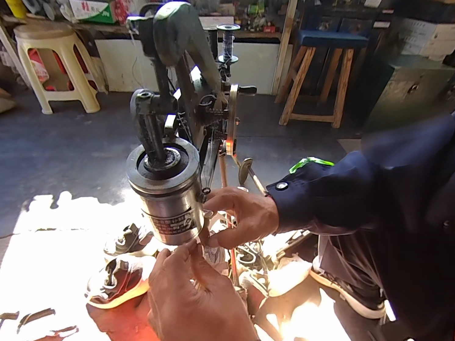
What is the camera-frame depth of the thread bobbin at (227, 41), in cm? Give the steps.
Edges: (225, 24), (226, 63)
Real size across the line of sight ≈ 7.3 cm
Apparent size = √((226 - 225)² + (63 - 24)²) = 39 px
Focal length ≈ 210 px
Distance from the camera = focal length · real size / apparent size = 210 · 7.3 / 39 = 39.3 cm
